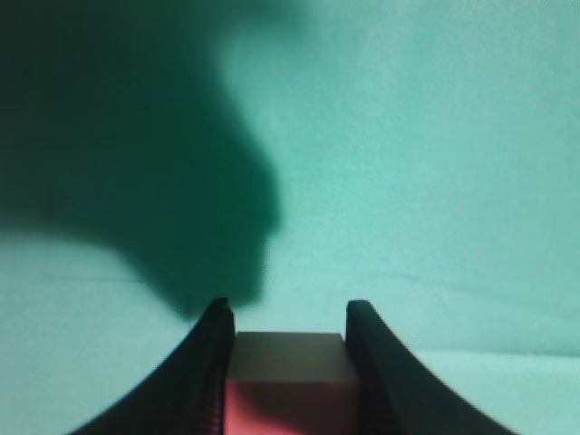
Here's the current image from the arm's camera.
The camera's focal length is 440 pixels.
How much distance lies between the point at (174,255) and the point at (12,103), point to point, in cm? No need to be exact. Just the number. 6
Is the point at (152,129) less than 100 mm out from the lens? No.
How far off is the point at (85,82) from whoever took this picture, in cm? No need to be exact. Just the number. 13
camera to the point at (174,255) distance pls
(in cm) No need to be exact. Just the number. 15
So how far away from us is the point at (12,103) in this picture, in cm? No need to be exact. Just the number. 13
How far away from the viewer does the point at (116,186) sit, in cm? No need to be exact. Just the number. 14
